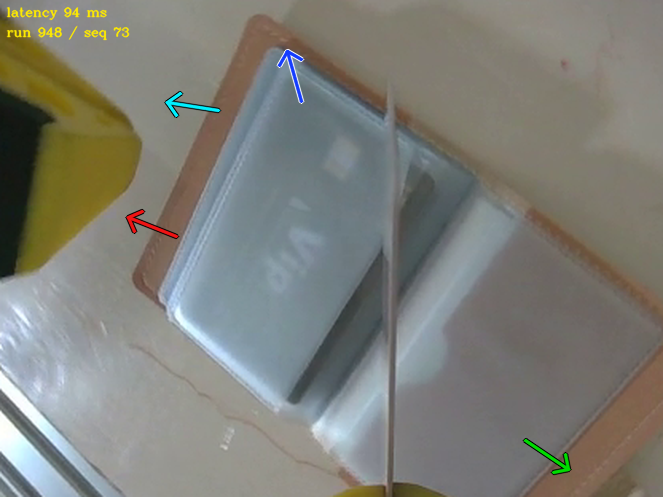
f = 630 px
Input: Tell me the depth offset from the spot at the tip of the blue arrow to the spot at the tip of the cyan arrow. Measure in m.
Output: 0.031
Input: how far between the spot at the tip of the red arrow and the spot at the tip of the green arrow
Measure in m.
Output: 0.173
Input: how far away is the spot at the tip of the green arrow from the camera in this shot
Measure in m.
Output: 0.156
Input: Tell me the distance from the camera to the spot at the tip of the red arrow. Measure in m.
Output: 0.237
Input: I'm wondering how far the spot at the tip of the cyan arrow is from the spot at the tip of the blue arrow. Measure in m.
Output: 0.053
